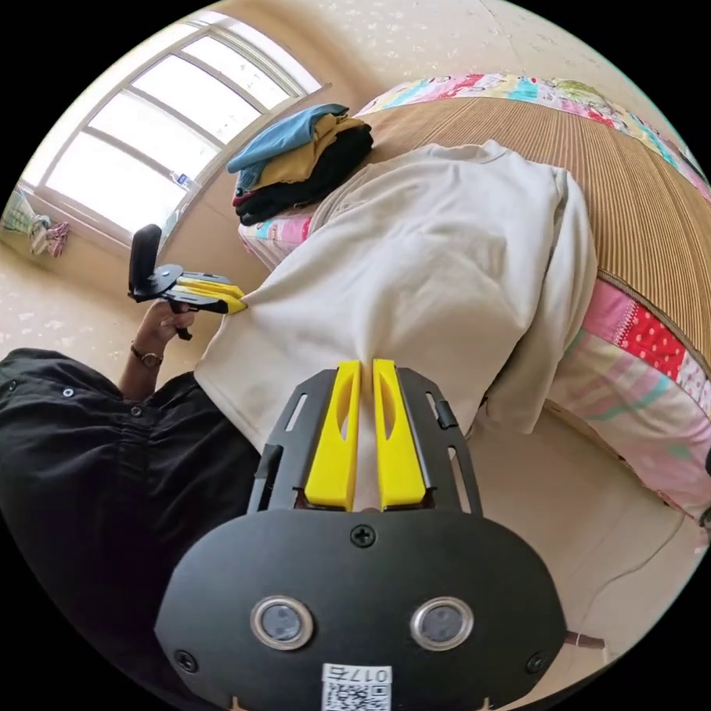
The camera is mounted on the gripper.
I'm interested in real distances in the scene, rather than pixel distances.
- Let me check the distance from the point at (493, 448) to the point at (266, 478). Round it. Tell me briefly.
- Close to 86 centimetres.
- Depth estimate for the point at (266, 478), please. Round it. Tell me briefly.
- Looks like 6 centimetres.
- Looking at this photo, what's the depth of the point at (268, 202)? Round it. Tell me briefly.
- About 61 centimetres.
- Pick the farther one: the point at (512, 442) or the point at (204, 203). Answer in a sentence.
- That would be the point at (204, 203).
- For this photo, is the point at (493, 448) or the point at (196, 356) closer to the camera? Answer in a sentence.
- I'd say the point at (493, 448).
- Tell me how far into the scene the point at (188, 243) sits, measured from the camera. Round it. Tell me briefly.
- Approximately 111 centimetres.
